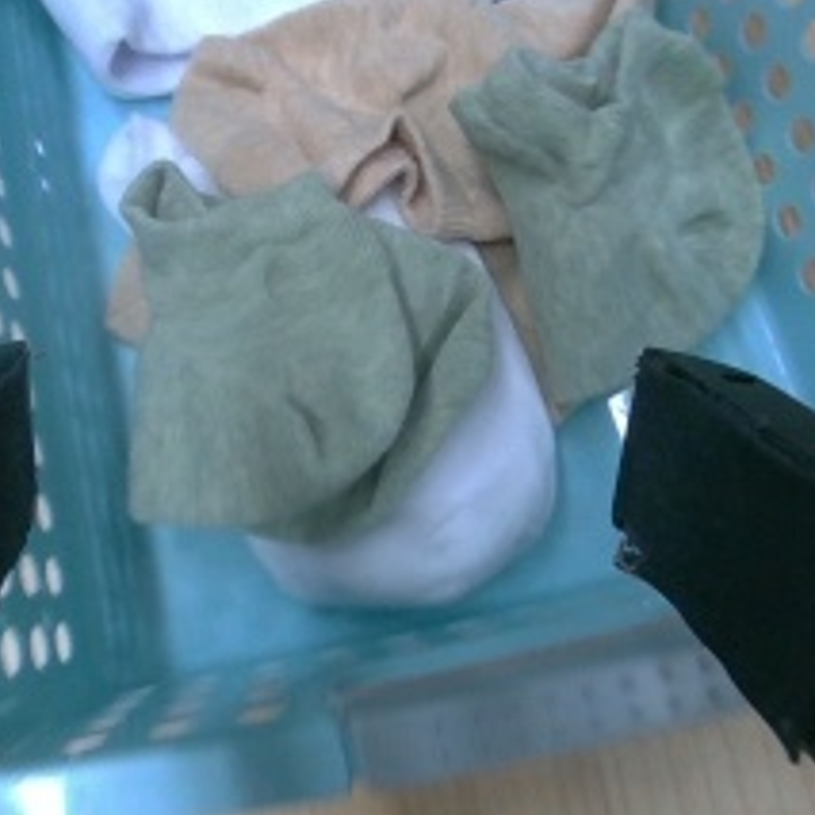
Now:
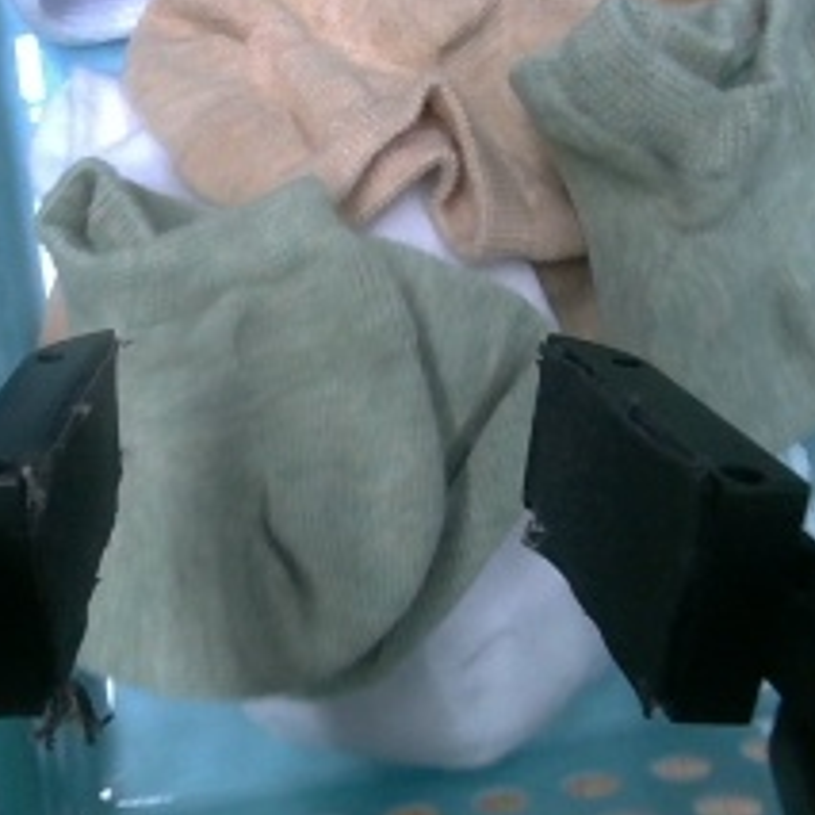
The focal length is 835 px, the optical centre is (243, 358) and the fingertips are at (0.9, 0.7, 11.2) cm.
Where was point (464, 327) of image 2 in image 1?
[424, 274]
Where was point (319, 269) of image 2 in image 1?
[323, 231]
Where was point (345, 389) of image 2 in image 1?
[342, 311]
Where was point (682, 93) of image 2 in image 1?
[561, 110]
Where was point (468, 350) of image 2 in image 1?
[428, 289]
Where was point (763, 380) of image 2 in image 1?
[639, 313]
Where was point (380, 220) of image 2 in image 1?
[364, 209]
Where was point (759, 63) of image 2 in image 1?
[613, 92]
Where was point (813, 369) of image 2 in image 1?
[674, 307]
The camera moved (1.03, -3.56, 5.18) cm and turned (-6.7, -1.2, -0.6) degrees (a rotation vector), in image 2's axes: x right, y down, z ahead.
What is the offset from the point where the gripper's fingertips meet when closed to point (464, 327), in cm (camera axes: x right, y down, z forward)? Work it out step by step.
Same point in image 1: (424, 274)
Lens distortion: small
Without the rotation = (424, 274) rotated by (6.7, 1.2, 0.6) degrees = (447, 175)
Disparity in y = 175 - 327 = -152 px
Pixels from centre = 175 - 358 = -183 px
Depth = (focal length * move down - pixels from centre * move ahead) / disparity = (835 * (-3.56) - (-183) * 5.18) / (-152) = (-2972.6 - (-947.94)) / (-152) = -2024.66 / (-152) = 13.3 cm
Right of the camera = (x - centre x) * depth / focal length = (464 - 243) * 13.3 / 835 = 3.5 cm
Down from the camera = (y - centre y) * depth / focal length = (327 - 358) * 13.3 / 835 = -0.5 cm
Offset = (right, down, depth) - fingertips = (3.5, -0.5, 13.3) - (0.9, 0.7, 11.2) = (2.6, -1.2, 2.1) cm
Between the fingers? no
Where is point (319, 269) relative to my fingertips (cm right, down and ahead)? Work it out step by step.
Same point in image 1: (323, 231)
Lens distortion: small
Without the rotation = (323, 231) rotated by (6.7, 1.2, 0.6) degrees = (345, 129)
Disparity in y = 129 - 269 = -140 px
Pixels from centre = 129 - 358 = -229 px
Depth = (focal length * move down - pixels from centre * move ahead) / disparity = (835 * (-3.56) - (-229) * 5.18) / (-140) = (-2972.6 - (-1186.22)) / (-140) = -1786.38 / (-140) = 12.8 cm
Right of the camera = (x - centre x) * depth / focal length = (319 - 243) * 12.8 / 835 = 1.2 cm
Down from the camera = (y - centre y) * depth / focal length = (269 - 358) * 12.8 / 835 = -1.4 cm
Offset = (right, down, depth) - fingertips = (1.2, -1.4, 12.8) - (0.9, 0.7, 11.2) = (0.3, -2.1, 1.6) cm
Between the fingers? no
